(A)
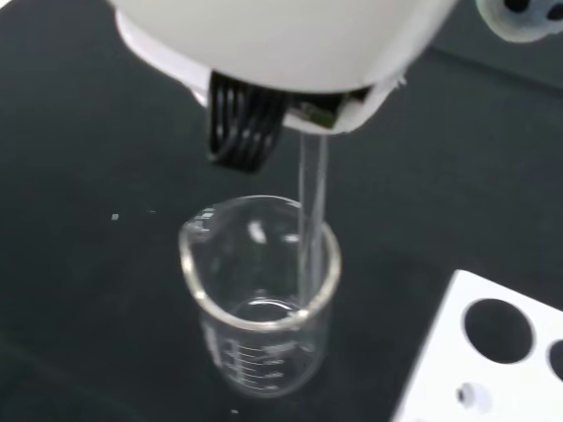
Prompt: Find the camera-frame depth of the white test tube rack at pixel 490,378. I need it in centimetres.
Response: ~24.4cm

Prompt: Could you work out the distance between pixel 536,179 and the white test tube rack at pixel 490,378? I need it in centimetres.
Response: ~20.9cm

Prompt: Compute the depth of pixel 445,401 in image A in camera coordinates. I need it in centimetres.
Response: ~23.9cm

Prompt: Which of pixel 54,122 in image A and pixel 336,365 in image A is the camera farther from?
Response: Pixel 54,122 in image A

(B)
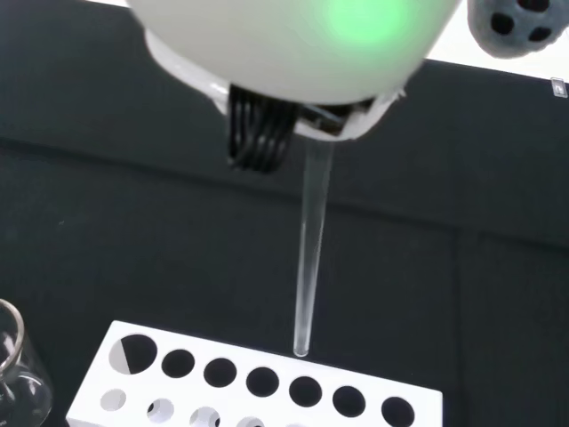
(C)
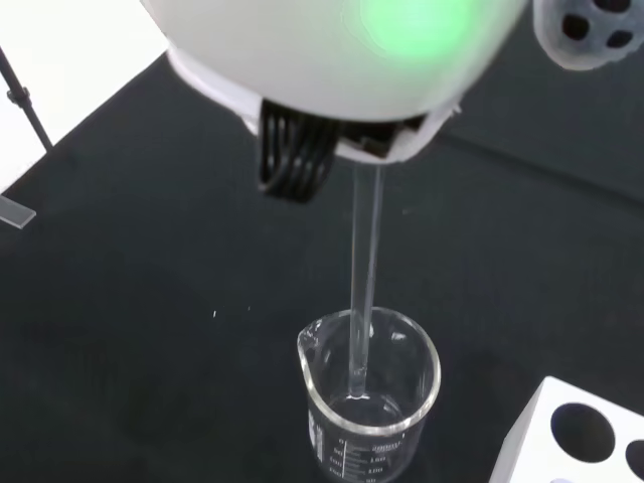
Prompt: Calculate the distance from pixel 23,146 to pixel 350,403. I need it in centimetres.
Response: ~118.9cm

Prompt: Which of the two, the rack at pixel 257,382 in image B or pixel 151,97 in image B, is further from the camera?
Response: Pixel 151,97 in image B

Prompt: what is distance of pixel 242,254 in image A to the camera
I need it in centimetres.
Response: ~30.8cm

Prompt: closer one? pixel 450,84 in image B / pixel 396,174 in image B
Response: Pixel 396,174 in image B

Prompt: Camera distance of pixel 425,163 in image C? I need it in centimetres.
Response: ~52.6cm

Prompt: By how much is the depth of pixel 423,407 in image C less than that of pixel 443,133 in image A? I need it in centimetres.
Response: 14.8cm

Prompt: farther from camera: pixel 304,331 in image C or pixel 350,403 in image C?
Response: Pixel 350,403 in image C

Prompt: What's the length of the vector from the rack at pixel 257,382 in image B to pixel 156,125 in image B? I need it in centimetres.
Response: ~38.8cm

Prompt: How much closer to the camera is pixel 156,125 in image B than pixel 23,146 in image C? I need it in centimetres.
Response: 65.8cm

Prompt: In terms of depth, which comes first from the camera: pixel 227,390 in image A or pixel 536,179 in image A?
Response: Pixel 227,390 in image A

